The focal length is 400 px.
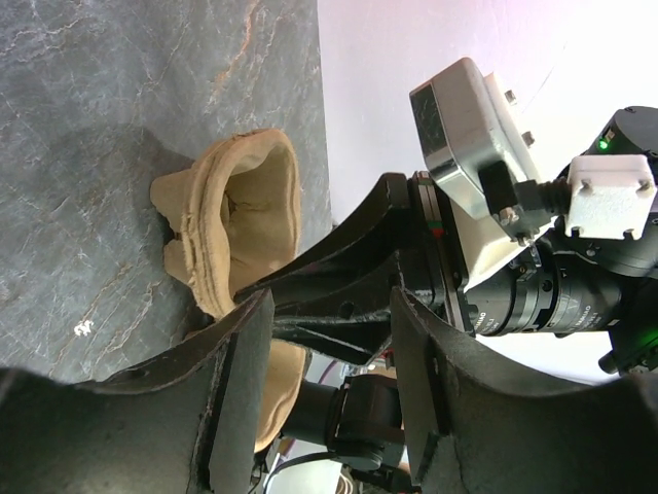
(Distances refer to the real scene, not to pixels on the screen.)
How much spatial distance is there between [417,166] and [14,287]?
0.51 m

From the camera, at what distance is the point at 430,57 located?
48.9 centimetres

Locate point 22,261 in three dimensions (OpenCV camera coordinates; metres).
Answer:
(-0.125, 0.005, 0.159)

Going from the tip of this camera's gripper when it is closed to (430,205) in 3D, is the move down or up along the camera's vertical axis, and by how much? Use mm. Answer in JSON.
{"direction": "up", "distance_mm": 37}

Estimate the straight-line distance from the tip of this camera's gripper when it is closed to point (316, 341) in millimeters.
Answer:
80

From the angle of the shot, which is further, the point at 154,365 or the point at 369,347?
the point at 369,347

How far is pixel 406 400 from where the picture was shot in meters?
0.12

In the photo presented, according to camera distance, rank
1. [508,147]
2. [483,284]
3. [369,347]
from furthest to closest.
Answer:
[369,347] → [483,284] → [508,147]

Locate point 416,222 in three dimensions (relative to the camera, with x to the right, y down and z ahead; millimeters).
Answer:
(36, -11, 176)

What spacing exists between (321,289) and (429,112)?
0.351 ft

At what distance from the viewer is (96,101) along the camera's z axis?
184 mm

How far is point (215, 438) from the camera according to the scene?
0.257ft

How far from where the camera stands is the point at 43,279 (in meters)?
0.17

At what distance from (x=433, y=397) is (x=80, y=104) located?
188 mm

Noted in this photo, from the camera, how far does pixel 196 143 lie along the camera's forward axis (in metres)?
0.26

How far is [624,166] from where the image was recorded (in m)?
0.13

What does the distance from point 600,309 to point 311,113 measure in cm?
36.8

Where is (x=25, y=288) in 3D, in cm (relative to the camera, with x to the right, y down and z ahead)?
(-12.6, 1.6, 16.2)

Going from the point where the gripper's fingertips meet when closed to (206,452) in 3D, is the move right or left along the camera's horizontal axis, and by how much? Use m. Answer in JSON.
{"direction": "left", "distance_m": 0.022}

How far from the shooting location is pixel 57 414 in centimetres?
3.9

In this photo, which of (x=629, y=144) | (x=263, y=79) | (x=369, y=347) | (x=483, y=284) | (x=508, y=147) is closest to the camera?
(x=508, y=147)

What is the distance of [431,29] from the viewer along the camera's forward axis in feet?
1.55

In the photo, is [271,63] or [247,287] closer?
[247,287]

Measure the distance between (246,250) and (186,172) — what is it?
0.08m

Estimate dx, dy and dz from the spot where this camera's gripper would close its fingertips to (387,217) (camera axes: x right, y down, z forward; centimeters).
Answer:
(2.5, -3.2, 2.9)

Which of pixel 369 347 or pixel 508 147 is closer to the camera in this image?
pixel 508 147
